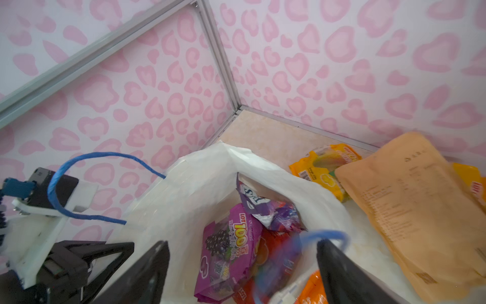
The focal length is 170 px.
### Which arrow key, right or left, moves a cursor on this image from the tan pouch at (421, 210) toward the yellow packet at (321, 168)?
Left

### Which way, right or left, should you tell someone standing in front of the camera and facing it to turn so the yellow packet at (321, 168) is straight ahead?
Left

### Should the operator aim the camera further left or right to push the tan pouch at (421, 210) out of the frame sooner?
Left

